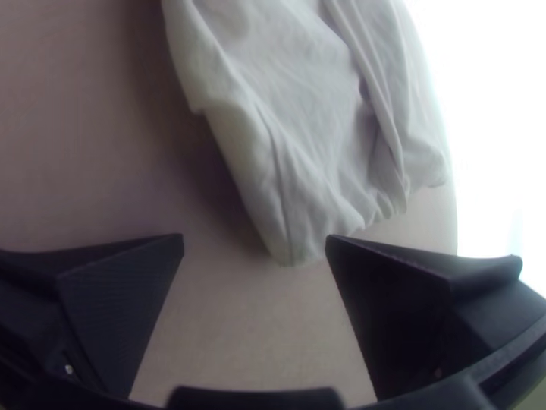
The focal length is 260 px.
Prompt: Depth estimate for the spot at 145,232, please. Round it.
Response: From the lens, the spot at 145,232 is about 0.11 m away.

Prompt: depth of the spot at 144,385
Round it.
Response: The camera is separated from the spot at 144,385 by 0.11 m.

Prompt: what depth is the spot at 166,83 at
Round it.
Response: The camera is separated from the spot at 166,83 by 0.11 m.

Prompt: depth of the spot at 444,67
Round it.
Response: The depth of the spot at 444,67 is 0.38 m.

Prompt: Along the viewing direction, how far away is the spot at 295,377? Round it.
Response: Looking through the camera, the spot at 295,377 is about 0.18 m away.

Prompt: need distance the spot at 145,232 to the spot at 295,377
Round it.
Response: Taking depth into account, the spot at 145,232 and the spot at 295,377 are 0.17 m apart.

Prompt: distance from camera to the spot at 80,39? Round it.
Response: The spot at 80,39 appears at a camera distance of 0.08 m.

Prompt: distance from camera to the spot at 217,380? Round it.
Response: Relative to the camera, the spot at 217,380 sits at a depth of 0.14 m.

